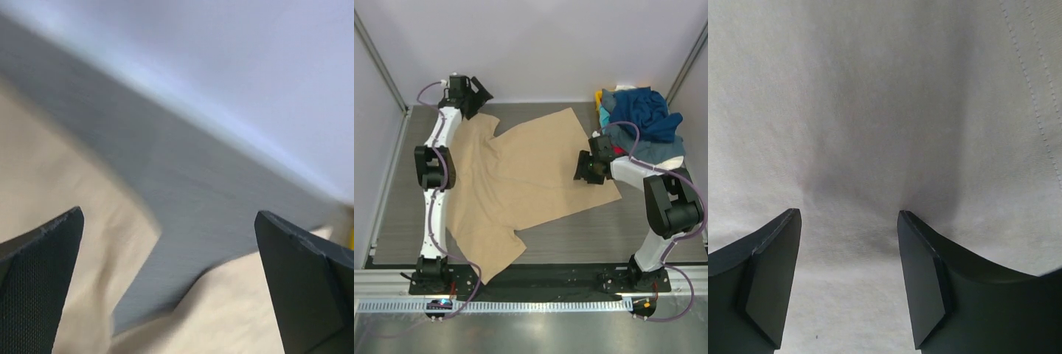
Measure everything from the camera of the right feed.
The off-center distance of the stitched hem at (x=1052, y=113) from the gripper centerline is 8.2 centimetres to the right.
The estimated depth of the stitched hem at (x=1052, y=113) from the camera is 11.7 centimetres.
